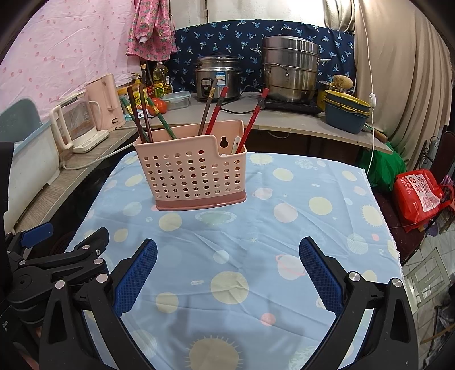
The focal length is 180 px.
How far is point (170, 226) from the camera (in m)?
0.304
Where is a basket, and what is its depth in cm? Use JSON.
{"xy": [187, 172], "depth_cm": 28.5}
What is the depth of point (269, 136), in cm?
68.1
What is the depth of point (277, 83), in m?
0.648
